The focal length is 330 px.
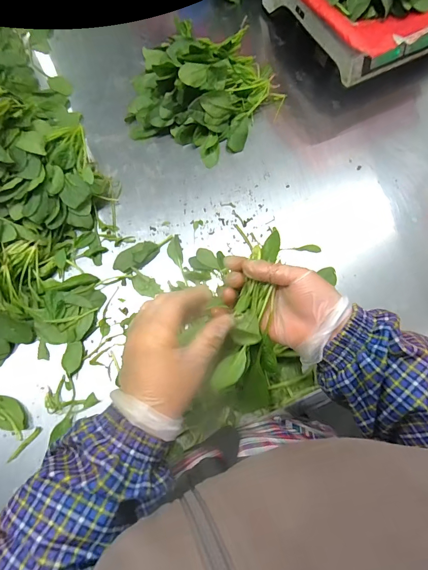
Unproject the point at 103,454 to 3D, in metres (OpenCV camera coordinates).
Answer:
(-0.085, 0.130, 0.250)

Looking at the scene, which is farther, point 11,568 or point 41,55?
point 41,55

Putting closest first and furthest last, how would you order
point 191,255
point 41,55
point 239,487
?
point 239,487 → point 191,255 → point 41,55

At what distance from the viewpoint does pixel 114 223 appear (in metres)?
0.558

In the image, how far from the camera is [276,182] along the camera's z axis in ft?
1.931

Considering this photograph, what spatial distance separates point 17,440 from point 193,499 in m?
0.355

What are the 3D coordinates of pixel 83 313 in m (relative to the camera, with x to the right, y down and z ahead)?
(-0.199, 0.044, 0.498)

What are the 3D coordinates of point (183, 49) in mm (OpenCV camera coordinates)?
(-53, -415, 572)

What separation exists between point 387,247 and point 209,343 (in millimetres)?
2099

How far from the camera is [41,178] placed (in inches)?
19.54

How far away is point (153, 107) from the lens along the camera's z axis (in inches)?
23.06

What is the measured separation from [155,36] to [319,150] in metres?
0.463

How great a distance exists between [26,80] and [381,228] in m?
1.992

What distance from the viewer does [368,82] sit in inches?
25.67

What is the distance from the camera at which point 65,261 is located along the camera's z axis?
0.523m

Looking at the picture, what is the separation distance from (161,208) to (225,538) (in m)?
0.489

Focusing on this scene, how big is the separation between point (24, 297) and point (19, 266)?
0.159 feet

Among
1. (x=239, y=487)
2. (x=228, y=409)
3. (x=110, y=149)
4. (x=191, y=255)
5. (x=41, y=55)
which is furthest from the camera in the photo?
(x=41, y=55)

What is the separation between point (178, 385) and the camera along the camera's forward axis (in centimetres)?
27.3

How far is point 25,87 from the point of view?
0.644 metres

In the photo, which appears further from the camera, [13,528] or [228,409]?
[228,409]

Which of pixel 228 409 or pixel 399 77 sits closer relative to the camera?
pixel 228 409

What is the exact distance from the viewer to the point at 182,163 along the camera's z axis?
597 millimetres
